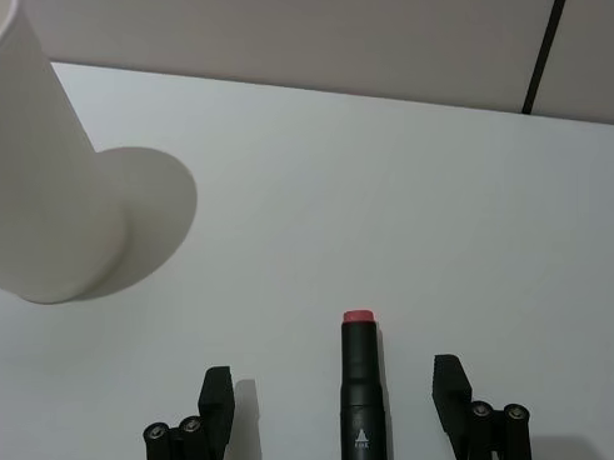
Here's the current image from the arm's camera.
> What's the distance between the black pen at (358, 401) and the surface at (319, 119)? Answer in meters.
0.150 m.
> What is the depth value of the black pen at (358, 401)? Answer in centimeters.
16.6 cm.
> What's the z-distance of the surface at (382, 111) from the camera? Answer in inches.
10.0 in.
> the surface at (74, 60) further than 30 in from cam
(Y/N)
N.
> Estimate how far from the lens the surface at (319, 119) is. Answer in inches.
10.2 in.
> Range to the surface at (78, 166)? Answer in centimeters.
18.5 cm.
